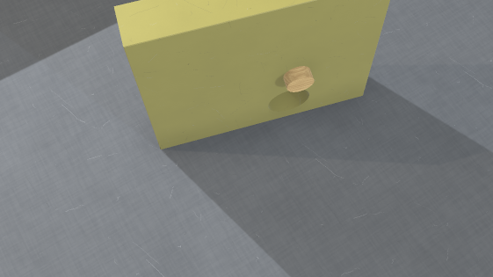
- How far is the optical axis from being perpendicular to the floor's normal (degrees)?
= 66
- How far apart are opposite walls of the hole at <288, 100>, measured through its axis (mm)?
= 38
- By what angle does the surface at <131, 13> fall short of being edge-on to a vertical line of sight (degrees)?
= 90
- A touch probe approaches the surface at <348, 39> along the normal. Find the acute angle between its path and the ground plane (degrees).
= 0
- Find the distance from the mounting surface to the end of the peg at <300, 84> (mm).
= 10
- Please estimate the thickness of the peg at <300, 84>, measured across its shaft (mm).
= 23
